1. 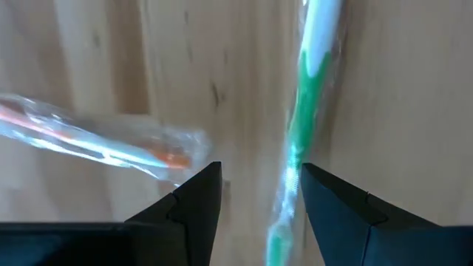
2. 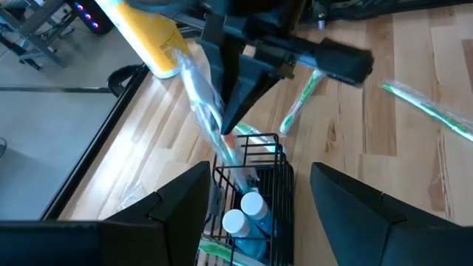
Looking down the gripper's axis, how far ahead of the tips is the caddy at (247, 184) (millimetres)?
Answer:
~160 millimetres.
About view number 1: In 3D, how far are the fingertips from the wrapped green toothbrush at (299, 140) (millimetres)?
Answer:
~33 millimetres.
